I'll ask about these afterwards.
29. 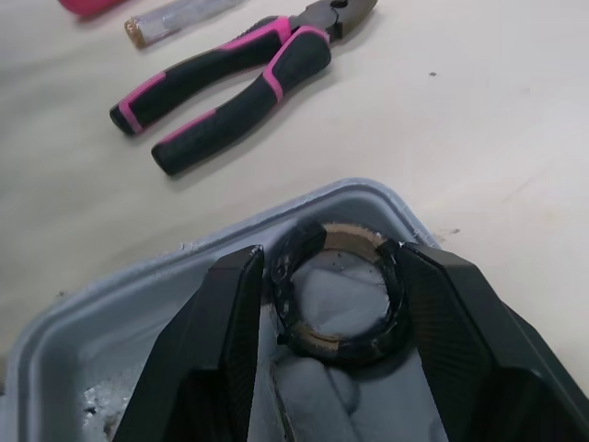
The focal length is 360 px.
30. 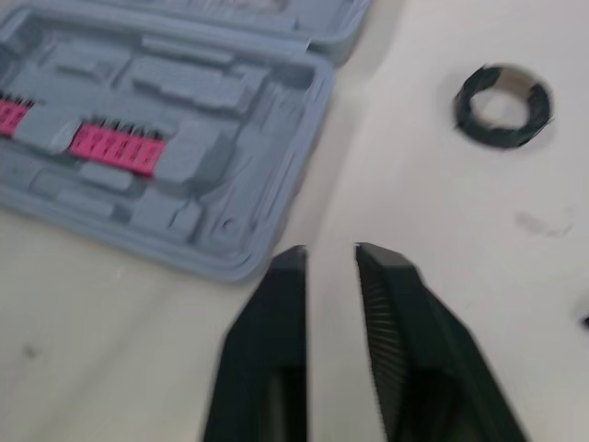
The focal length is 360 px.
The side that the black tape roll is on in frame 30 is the right.
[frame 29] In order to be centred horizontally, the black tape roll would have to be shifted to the left.
